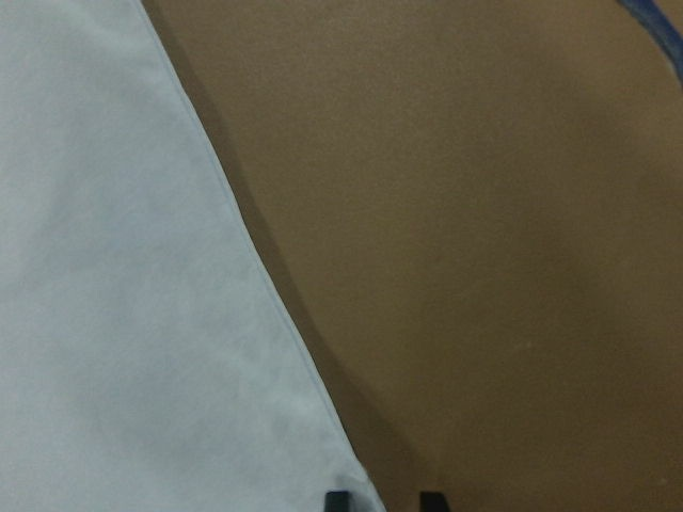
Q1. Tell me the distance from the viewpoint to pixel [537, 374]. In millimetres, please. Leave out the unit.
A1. 159

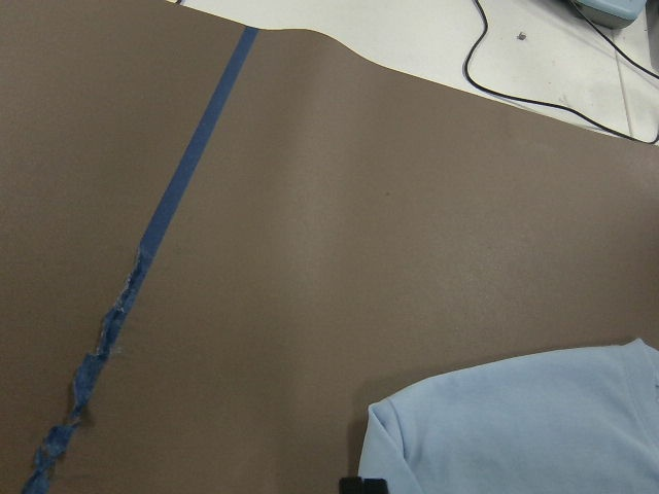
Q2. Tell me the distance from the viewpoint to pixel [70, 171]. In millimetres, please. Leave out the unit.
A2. 263

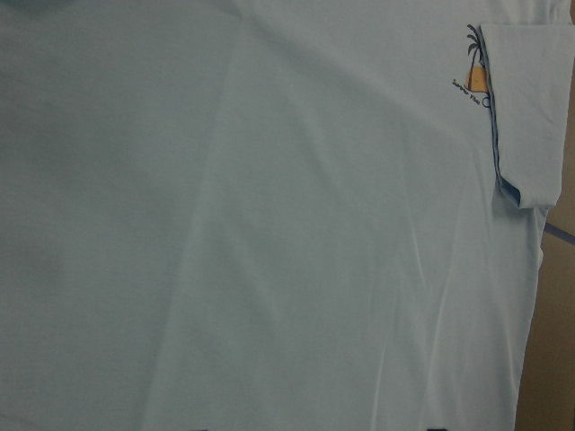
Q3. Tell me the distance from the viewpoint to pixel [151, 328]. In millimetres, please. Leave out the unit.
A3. 230

